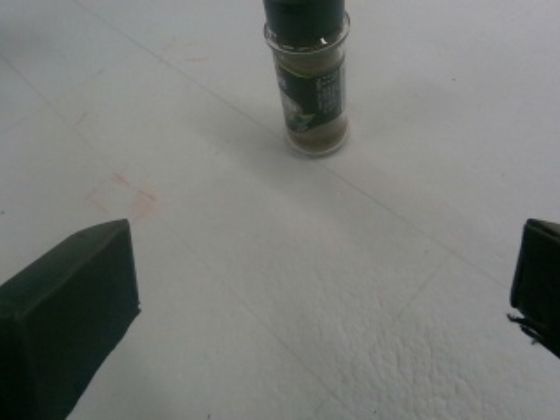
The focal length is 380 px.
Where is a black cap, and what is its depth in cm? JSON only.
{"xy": [303, 20], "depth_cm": 16.4}
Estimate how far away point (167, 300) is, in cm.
19.9
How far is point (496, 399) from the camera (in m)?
0.154
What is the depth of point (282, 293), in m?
0.192
